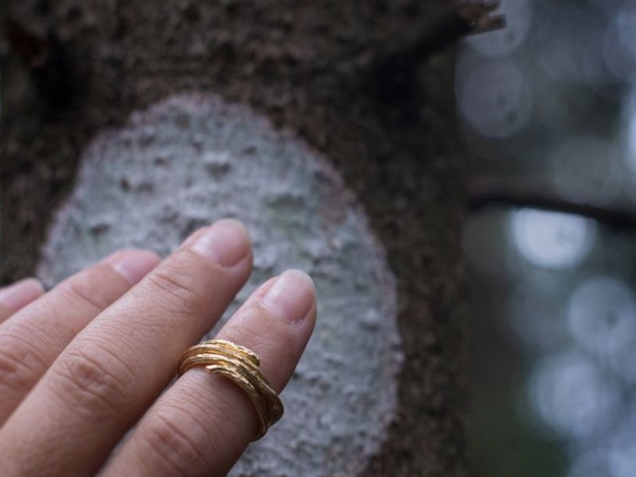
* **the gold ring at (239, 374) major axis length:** 21 millimeters
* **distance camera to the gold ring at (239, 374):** 190 millimeters
